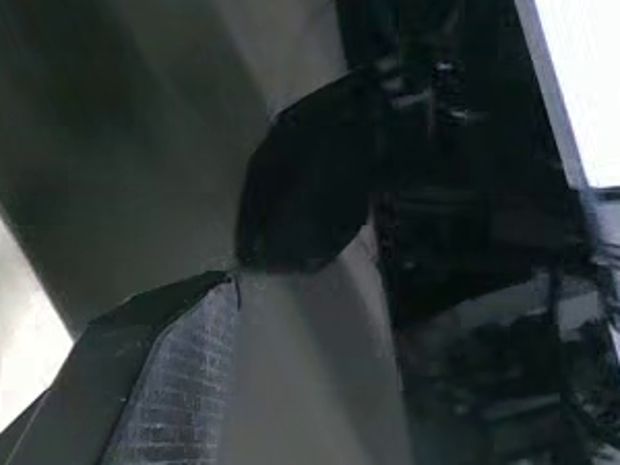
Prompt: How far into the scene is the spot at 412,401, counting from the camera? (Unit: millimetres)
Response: ~124 millimetres

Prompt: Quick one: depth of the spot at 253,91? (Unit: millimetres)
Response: ~113 millimetres

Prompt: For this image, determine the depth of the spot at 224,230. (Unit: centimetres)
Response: ~12.2 centimetres

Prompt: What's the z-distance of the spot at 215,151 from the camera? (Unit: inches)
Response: ~4.6 inches

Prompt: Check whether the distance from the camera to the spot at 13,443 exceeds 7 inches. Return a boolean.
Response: false

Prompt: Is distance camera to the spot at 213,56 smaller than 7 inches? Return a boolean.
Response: true

